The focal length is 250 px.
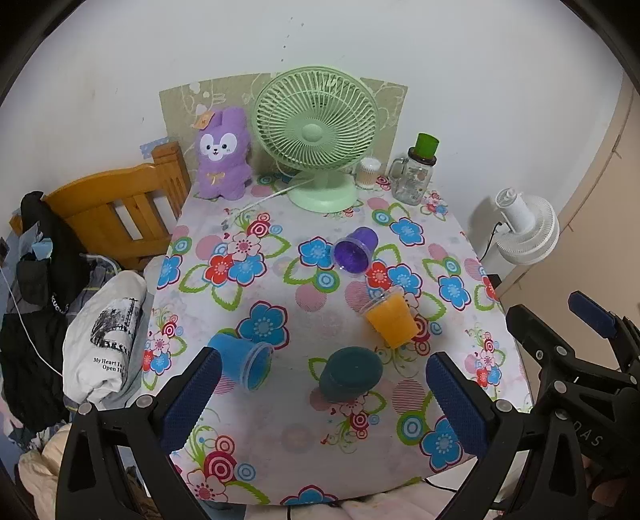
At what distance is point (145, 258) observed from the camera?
29.35 inches

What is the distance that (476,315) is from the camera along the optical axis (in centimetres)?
42.5

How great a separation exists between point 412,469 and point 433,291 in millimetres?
328

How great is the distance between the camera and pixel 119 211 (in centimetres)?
58.2

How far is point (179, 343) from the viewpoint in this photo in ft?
1.148

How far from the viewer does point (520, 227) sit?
0.634 metres

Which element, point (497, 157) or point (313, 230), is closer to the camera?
point (313, 230)

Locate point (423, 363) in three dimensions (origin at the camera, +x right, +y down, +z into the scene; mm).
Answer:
(167, 139, 368)

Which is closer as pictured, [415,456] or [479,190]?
[415,456]

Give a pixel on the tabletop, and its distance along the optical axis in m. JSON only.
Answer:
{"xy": [256, 424], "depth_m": 0.297}

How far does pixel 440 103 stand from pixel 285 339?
2.243ft

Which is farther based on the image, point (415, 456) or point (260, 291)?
point (260, 291)

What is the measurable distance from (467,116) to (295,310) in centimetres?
70.4

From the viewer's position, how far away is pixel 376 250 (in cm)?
49.8

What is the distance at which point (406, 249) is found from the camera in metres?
0.507

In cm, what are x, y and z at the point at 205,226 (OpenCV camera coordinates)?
(-26.1, -11.7, 49.8)

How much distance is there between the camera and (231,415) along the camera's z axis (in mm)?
300

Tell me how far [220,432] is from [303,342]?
0.634ft

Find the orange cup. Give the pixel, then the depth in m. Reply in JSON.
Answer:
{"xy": [390, 318], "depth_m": 0.352}
